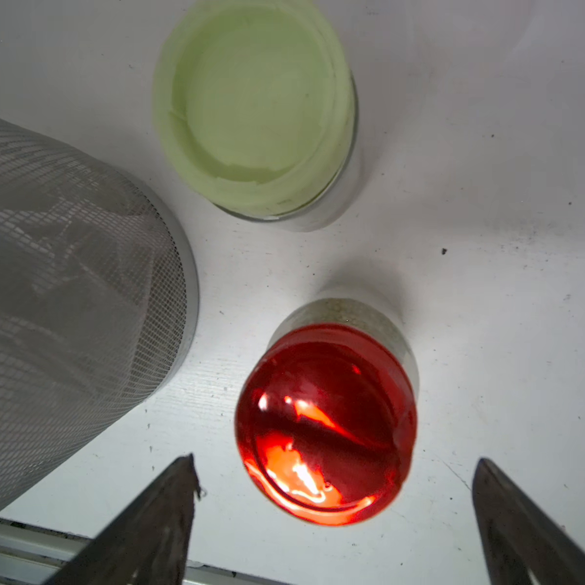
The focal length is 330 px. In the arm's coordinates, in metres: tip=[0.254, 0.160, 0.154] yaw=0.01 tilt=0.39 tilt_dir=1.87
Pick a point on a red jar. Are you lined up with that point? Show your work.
Red jar: pixel (326, 425)
Where the gripper would land: (336, 459)
Error right in the picture ~ -0.003 m
Error up in the picture ~ 0.010 m
Picture right, in the arm's axes = (cos(yaw), sin(yaw)) = (cos(0.01), sin(0.01)) = (1.000, 0.010)
Picture up, in the arm's axes = (-sin(yaw), cos(yaw)) = (-0.010, 1.000)
Move = error right * picture right + error up * picture up = -0.003 * (1.000, 0.010) + 0.010 * (-0.010, 1.000) = (-0.003, 0.010) m
New position = tip + move = (0.254, 0.160) + (-0.003, 0.010) = (0.251, 0.170) m
Distance to move = sqrt((-0.003)**2 + 0.010**2) = 0.010 m
Lined up (within 0.02 m)? 0.010 < 0.02, so yes
